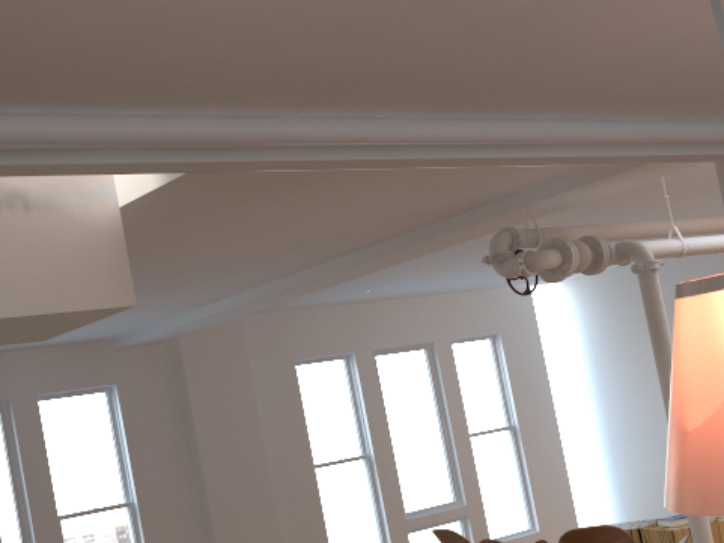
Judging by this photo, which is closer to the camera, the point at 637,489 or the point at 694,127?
the point at 694,127

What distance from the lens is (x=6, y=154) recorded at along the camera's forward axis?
117 inches

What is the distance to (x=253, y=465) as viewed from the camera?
11.6 meters

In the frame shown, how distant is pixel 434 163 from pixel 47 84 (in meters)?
1.49

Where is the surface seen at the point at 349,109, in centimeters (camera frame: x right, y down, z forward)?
(-3, -41, 342)

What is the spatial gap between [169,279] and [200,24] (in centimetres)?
580

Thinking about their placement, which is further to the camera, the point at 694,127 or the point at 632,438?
the point at 632,438

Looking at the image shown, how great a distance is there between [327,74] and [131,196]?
2.83 m

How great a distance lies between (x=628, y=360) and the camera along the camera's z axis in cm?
1428

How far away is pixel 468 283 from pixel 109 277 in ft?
25.3

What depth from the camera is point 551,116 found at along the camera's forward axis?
3995mm

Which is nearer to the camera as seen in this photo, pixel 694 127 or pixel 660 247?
pixel 694 127

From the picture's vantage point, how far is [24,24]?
2.35 metres

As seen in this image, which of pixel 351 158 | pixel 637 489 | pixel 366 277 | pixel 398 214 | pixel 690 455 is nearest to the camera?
pixel 690 455

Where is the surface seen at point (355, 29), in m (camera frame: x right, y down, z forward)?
(-0.01, -0.49, 2.77)

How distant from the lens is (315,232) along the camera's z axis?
24.8 ft

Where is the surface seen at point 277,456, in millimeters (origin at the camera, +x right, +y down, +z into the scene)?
(-762, 1673, 11962)

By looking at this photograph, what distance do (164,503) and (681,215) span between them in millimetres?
4862

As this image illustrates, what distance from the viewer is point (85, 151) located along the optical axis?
10.2ft

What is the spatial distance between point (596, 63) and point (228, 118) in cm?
97

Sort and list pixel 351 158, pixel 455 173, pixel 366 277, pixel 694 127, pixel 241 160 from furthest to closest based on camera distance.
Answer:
pixel 366 277
pixel 455 173
pixel 694 127
pixel 351 158
pixel 241 160

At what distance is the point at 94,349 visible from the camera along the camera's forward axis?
432 inches

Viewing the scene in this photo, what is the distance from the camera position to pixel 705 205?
10.6m
